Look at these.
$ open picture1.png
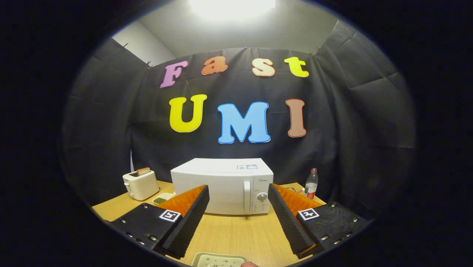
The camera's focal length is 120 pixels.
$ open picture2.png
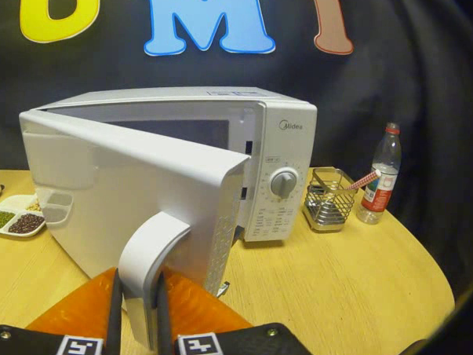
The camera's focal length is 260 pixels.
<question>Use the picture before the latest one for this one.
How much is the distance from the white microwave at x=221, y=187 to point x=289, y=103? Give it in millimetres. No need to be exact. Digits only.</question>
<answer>715</answer>
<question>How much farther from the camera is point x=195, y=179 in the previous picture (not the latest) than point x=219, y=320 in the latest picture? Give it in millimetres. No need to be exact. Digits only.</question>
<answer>305</answer>
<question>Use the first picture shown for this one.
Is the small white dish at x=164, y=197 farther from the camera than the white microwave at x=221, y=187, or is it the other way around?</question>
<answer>small white dish</answer>
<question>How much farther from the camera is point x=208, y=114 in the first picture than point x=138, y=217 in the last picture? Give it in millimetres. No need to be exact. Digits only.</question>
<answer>647</answer>
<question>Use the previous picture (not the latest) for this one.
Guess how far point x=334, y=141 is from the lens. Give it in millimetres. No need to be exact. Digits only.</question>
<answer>648</answer>
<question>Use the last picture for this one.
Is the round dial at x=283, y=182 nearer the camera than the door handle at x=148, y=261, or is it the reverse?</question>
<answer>door handle</answer>
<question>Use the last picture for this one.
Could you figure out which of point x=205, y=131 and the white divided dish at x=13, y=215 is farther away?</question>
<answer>white divided dish at x=13, y=215</answer>
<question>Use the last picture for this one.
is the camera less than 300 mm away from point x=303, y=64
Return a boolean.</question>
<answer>False</answer>
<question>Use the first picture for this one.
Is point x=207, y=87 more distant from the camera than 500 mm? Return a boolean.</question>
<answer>True</answer>
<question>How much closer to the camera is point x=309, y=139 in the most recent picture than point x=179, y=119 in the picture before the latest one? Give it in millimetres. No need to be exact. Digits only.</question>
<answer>479</answer>
